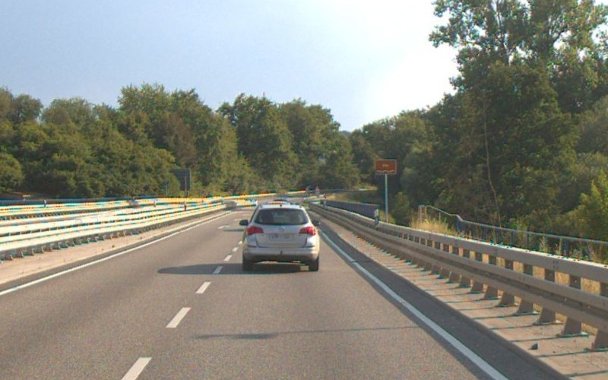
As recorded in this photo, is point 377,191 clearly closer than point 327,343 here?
No

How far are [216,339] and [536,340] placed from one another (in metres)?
3.83

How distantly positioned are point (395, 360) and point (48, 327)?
534 centimetres

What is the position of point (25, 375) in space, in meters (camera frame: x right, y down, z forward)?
(-2.66, 1.69, 11.72)

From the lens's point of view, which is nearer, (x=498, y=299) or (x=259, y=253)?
(x=498, y=299)

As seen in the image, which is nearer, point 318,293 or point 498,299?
point 498,299

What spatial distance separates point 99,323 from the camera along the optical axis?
55.2 ft

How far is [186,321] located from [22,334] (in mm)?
2561

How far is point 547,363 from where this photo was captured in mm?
12088

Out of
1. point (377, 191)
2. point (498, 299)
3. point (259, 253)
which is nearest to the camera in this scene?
point (498, 299)

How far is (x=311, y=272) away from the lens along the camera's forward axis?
1132 inches

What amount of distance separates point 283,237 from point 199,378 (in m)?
15.4

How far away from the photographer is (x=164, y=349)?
1380 centimetres

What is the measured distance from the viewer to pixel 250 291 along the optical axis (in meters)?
23.1

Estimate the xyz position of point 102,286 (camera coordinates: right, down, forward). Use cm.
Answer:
(-397, 183, 2421)

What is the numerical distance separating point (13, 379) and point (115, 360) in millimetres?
1571

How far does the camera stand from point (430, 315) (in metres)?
18.3

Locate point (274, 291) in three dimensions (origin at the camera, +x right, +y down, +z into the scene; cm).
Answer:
(-55, 182, 2302)

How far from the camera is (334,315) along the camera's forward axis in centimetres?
1807

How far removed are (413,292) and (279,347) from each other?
29.1 feet

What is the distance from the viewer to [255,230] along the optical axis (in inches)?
1066

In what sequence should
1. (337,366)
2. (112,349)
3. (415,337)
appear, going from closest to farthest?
(337,366)
(112,349)
(415,337)

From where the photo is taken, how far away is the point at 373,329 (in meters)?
16.2
